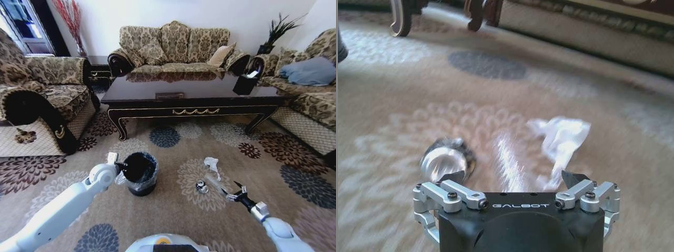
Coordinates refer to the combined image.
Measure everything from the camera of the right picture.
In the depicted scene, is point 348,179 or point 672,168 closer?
point 348,179

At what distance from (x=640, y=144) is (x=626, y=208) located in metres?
0.290

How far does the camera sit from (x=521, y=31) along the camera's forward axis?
1860 millimetres

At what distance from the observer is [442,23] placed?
154.5 cm

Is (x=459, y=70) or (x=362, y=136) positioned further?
(x=459, y=70)

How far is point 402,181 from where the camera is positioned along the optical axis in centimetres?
31.2

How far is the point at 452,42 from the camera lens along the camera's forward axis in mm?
1116

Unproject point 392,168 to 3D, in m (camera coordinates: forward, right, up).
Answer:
(0.330, -0.178, -0.066)

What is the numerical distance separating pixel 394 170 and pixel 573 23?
1761 mm

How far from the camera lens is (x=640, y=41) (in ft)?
4.992

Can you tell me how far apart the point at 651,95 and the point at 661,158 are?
2.273 feet

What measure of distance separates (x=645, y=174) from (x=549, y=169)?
0.237 meters

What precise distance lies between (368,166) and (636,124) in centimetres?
76.8

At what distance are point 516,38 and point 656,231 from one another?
1639 millimetres

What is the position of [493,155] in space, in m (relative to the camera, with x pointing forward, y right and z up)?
(0.408, -0.020, -0.056)

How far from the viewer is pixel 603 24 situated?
154.6 centimetres

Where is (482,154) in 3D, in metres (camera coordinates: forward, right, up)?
(0.404, -0.042, -0.053)

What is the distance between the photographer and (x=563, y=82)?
0.935 meters

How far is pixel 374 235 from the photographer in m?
0.241

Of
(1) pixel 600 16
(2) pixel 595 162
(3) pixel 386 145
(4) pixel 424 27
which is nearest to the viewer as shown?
(3) pixel 386 145

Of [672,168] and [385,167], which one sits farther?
[672,168]

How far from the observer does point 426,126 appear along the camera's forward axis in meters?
0.440

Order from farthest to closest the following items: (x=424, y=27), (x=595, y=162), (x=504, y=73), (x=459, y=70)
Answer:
(x=424, y=27) → (x=504, y=73) → (x=459, y=70) → (x=595, y=162)
